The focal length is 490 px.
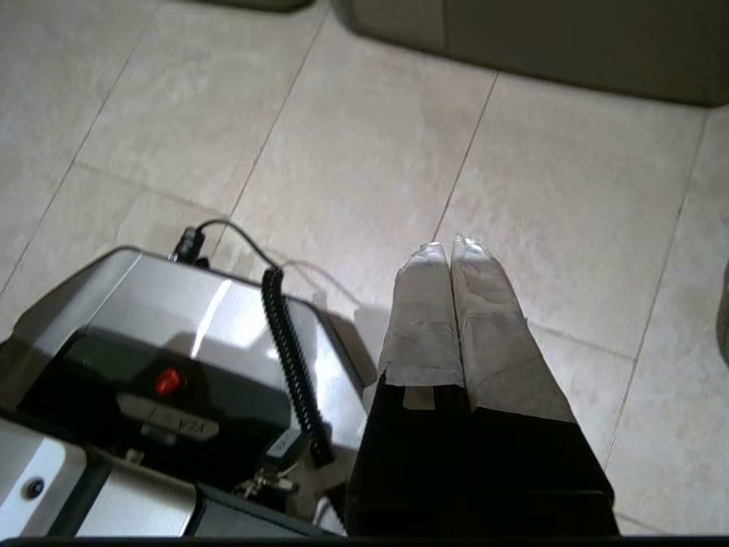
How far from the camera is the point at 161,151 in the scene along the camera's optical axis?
0.917m

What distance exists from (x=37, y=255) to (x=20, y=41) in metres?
0.465

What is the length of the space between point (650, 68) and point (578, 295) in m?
0.337

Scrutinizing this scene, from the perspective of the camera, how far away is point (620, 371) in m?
0.652

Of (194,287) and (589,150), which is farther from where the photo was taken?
(589,150)

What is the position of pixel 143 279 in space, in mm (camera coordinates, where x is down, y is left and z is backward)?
(7, 240, -570)

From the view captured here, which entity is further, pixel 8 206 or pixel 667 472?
pixel 8 206

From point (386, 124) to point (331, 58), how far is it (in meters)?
0.172

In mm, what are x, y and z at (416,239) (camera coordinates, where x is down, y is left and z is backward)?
(-52, -82, -769)

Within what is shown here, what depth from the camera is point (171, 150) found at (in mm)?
914

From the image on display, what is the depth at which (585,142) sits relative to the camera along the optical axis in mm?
738

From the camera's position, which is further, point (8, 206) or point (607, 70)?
point (8, 206)

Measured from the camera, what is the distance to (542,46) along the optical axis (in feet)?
2.311

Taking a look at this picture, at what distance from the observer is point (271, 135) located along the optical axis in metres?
0.873

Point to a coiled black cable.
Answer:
(291, 356)

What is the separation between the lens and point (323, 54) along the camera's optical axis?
0.890 m

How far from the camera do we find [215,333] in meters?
0.536

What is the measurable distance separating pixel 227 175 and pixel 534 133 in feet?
1.685
